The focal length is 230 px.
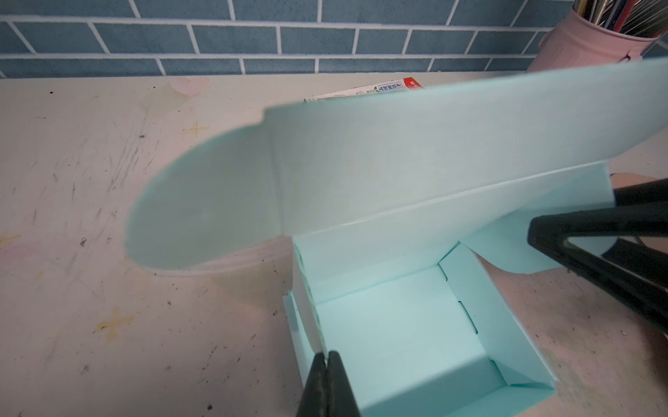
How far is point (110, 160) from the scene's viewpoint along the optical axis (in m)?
0.266

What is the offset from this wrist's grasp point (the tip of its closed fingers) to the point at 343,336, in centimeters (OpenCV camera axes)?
(1.6, 3.4, 10.1)

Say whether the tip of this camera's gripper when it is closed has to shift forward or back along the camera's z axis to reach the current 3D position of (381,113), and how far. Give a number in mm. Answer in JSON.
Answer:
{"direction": "back", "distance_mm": 40}

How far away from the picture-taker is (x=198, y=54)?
0.371 metres

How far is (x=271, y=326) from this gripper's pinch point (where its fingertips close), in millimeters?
109

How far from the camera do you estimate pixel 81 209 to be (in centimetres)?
23.3

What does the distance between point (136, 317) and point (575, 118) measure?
0.903ft

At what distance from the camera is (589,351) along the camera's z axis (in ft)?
0.663

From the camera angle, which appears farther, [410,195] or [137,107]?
[137,107]

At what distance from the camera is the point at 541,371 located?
17.4cm

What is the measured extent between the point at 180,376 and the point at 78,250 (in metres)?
0.151

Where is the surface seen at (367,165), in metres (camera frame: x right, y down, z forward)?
(0.011, -0.015, 0.063)

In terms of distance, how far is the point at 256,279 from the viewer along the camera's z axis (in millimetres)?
210

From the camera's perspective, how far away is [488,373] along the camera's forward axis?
19.9 centimetres

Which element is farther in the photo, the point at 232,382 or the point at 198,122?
the point at 198,122

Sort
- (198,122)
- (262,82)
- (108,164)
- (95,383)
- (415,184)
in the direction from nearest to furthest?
(415,184)
(95,383)
(108,164)
(198,122)
(262,82)

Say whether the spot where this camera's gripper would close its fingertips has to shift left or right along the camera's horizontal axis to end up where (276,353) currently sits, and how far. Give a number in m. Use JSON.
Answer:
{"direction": "left", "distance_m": 0.037}

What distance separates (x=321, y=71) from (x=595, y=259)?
0.439 meters

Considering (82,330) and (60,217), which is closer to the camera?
(82,330)

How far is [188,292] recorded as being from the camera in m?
0.201

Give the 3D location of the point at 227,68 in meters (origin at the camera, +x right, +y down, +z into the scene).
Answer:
(-0.165, -0.250, 0.393)

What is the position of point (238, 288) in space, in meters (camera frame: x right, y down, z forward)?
(-0.076, 0.050, 0.205)

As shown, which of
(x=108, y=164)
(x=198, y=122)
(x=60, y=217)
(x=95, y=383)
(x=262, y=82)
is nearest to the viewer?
(x=95, y=383)

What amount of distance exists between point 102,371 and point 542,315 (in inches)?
14.35

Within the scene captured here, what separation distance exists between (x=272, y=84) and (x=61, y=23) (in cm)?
28.0

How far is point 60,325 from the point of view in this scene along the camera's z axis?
0.182 meters

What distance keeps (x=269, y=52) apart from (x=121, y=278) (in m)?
0.370
